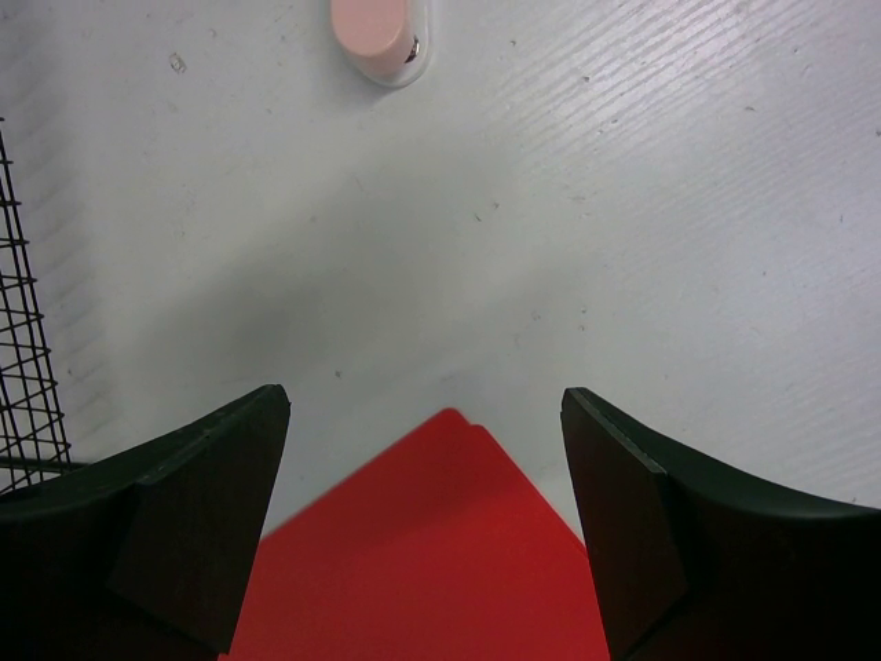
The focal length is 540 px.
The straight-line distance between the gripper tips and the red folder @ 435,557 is 13.2 centimetres.
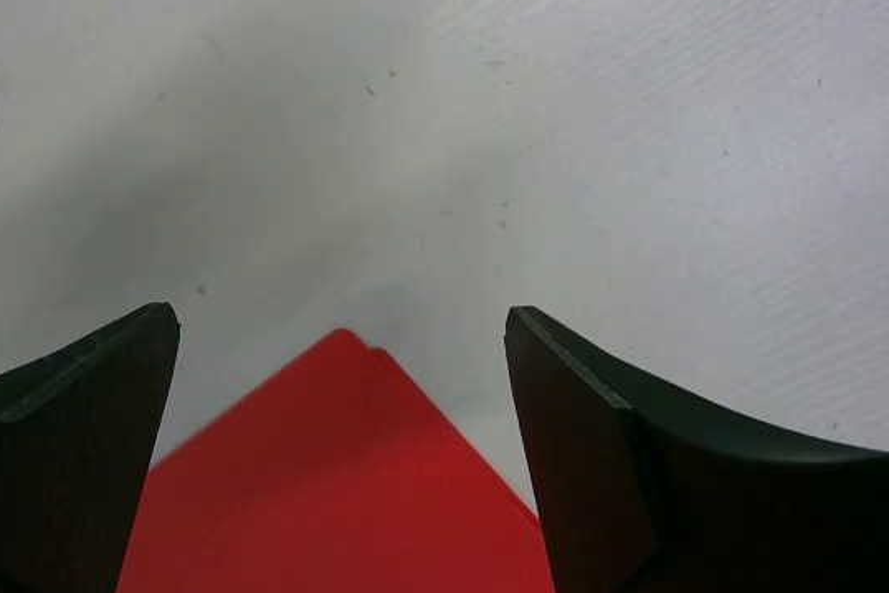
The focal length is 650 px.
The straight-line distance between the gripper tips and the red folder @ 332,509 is 12.5 centimetres.
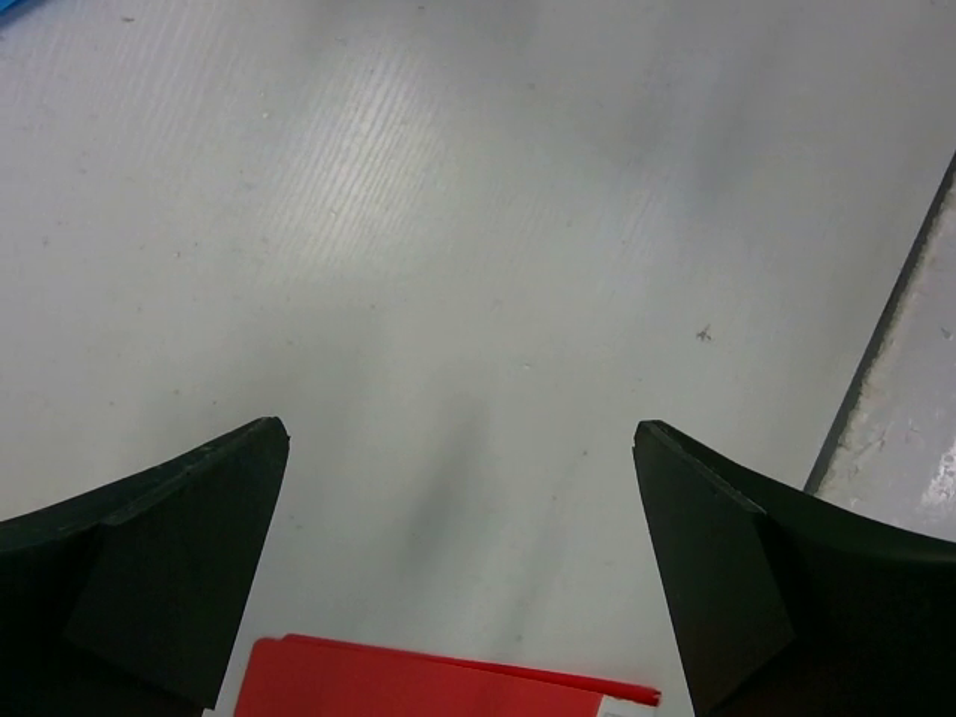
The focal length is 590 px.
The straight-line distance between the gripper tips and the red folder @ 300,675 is 23.3 centimetres.
